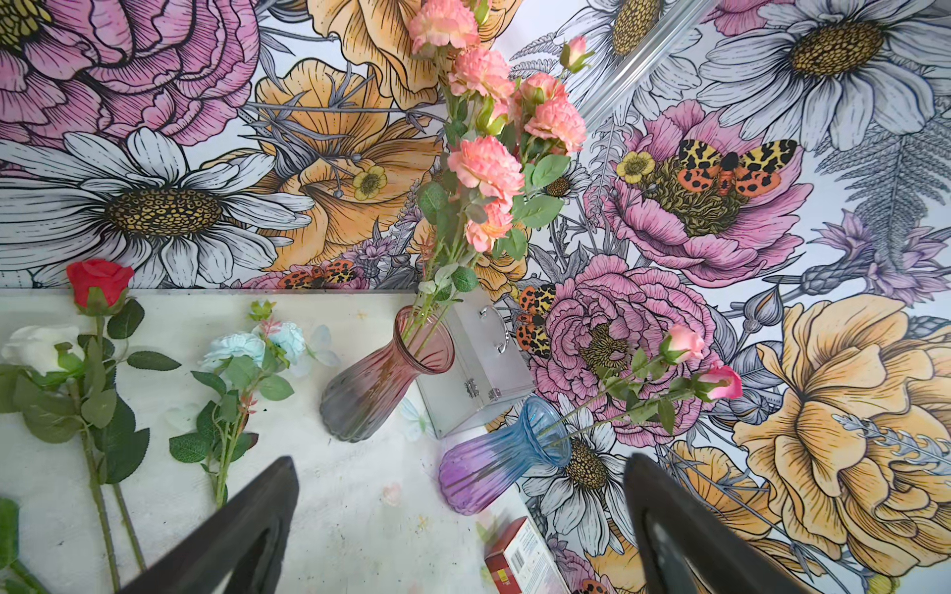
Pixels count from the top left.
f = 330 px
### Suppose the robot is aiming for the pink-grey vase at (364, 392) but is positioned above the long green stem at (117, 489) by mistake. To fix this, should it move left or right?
right

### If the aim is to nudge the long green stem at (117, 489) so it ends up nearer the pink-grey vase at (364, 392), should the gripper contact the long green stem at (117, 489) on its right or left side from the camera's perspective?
left

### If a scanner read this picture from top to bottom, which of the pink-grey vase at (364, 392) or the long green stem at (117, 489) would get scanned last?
the long green stem

